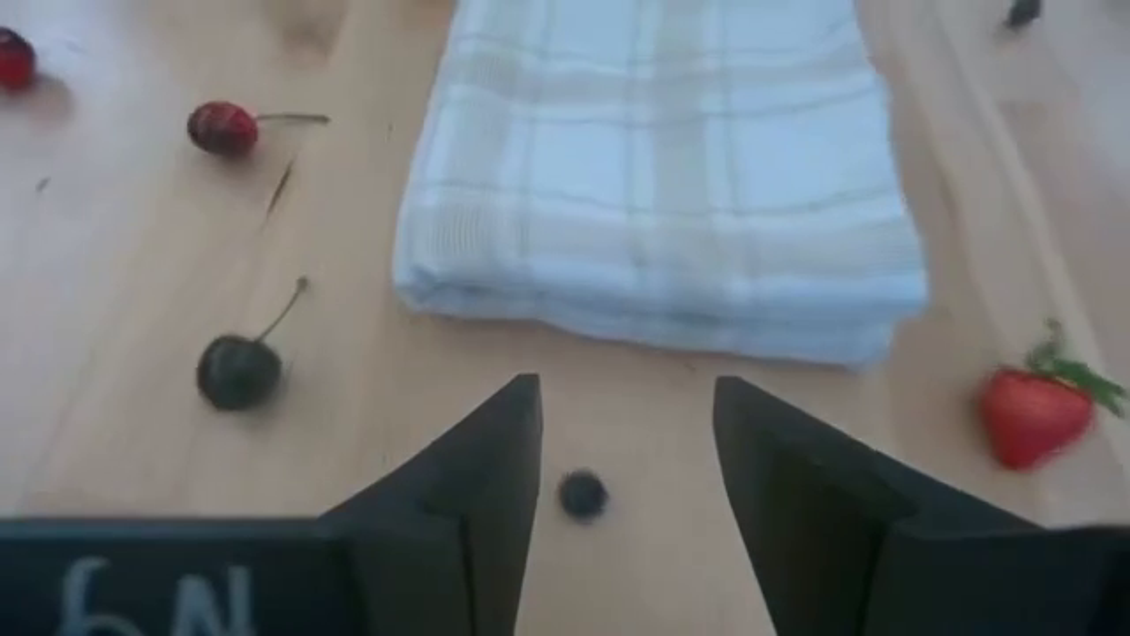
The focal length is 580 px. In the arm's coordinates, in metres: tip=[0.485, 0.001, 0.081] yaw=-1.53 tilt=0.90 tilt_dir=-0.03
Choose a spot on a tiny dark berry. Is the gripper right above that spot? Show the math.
Tiny dark berry: pixel (583, 495)
Where the gripper would land: (572, 511)
Gap right in the picture ~ 0.003 m
Gap up in the picture ~ 0.004 m
Picture right, in the arm's axes = (cos(yaw), sin(yaw)) = (cos(-1.53), sin(-1.53)) = (0.041, -0.999)
Picture up, in the arm's axes = (-sin(yaw), cos(yaw)) = (0.999, 0.041)
Move = gap right * picture right + gap up * picture up = 0.003 * (0.041, -0.999) + 0.004 * (0.999, 0.041) = (0.004, -0.003) m
Goal = tip + move = (0.485, 0.001) + (0.004, -0.003) = (0.489, -0.002) m
Distance to move = sqrt(0.004**2 + (-0.003)**2) = 0.005 m
Lined up (within 0.02 m)? 0.005 < 0.02, so yes
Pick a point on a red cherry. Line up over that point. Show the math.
Red cherry: pixel (221, 124)
Where the gripper would land: (572, 511)
Gap right in the picture ~ -0.138 m
Gap up in the picture ~ 0.135 m
Picture right, in the arm's axes = (cos(yaw), sin(yaw)) = (cos(-1.53), sin(-1.53)) = (0.041, -0.999)
Picture up, in the arm's axes = (-sin(yaw), cos(yaw)) = (0.999, 0.041)
Move = gap right * picture right + gap up * picture up = -0.138 * (0.041, -0.999) + 0.135 * (0.999, 0.041) = (0.129, 0.143) m
Goal = tip + move = (0.485, 0.001) + (0.129, 0.143) = (0.614, 0.144) m
Distance to move = sqrt(0.129**2 + 0.143**2) = 0.193 m
Lined up already (within 0.02 m)? 0.193 >= 0.02, so no
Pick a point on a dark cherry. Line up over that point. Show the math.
Dark cherry: pixel (239, 373)
Where the gripper would land: (572, 511)
Gap right in the picture ~ -0.104 m
Gap up in the picture ~ 0.034 m
Picture right, in the arm's axes = (cos(yaw), sin(yaw)) = (cos(-1.53), sin(-1.53)) = (0.041, -0.999)
Picture up, in the arm's axes = (-sin(yaw), cos(yaw)) = (0.999, 0.041)
Move = gap right * picture right + gap up * picture up = -0.104 * (0.041, -0.999) + 0.034 * (0.999, 0.041) = (0.030, 0.105) m
Goal = tip + move = (0.485, 0.001) + (0.030, 0.105) = (0.515, 0.106) m
Distance to move = sqrt(0.030**2 + 0.105**2) = 0.109 m
Lined up already (within 0.02 m)? 0.109 >= 0.02, so no
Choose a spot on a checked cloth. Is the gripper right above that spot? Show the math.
Checked cloth: pixel (662, 168)
Where the gripper would land: (572, 511)
Gap right in the picture ~ 0.027 m
Gap up in the picture ~ 0.106 m
Picture right, in the arm's axes = (cos(yaw), sin(yaw)) = (cos(-1.53), sin(-1.53)) = (0.041, -0.999)
Picture up, in the arm's axes = (-sin(yaw), cos(yaw)) = (0.999, 0.041)
Move = gap right * picture right + gap up * picture up = 0.027 * (0.041, -0.999) + 0.106 * (0.999, 0.041) = (0.107, -0.023) m
Goal = tip + move = (0.485, 0.001) + (0.107, -0.023) = (0.592, -0.022) m
Distance to move = sqrt(0.107**2 + (-0.023)**2) = 0.109 m
Lined up (within 0.02 m)? 0.109 >= 0.02, so no
